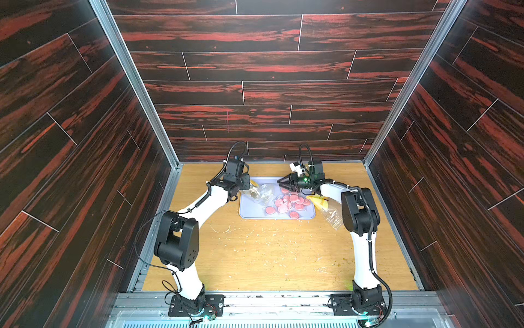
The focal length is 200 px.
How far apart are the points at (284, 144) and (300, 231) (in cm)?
48.8
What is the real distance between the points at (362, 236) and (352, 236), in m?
0.03
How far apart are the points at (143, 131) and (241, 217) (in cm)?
61.7
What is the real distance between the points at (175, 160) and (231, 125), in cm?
44.2
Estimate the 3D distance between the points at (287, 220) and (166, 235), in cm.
61.2
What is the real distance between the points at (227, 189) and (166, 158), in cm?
71.6
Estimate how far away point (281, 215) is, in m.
0.99
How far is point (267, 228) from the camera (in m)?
0.95
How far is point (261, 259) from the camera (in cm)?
86.5
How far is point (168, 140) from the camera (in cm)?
112.6
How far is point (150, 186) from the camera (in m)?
0.99
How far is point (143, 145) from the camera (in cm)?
93.8
